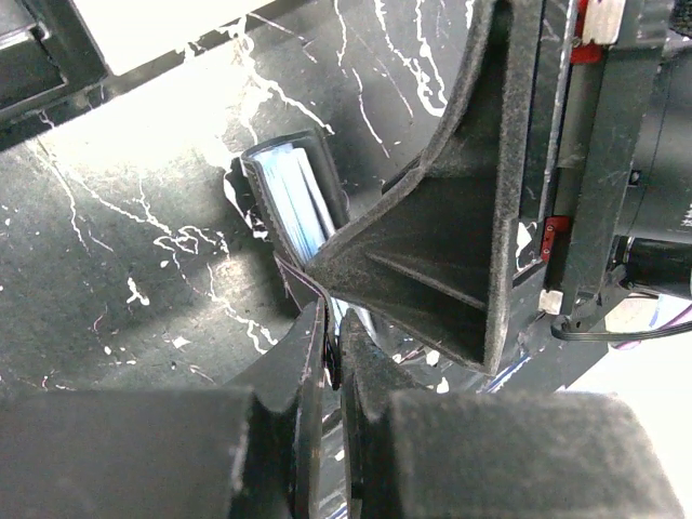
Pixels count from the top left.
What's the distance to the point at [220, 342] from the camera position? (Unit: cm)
23.2 centimeters
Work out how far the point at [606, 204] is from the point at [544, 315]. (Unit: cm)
26.8 centimeters
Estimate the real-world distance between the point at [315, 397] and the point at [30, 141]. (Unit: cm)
17.9 centimeters
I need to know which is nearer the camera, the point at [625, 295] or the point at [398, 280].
the point at [398, 280]
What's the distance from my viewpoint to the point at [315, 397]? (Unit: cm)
7.7 centimeters
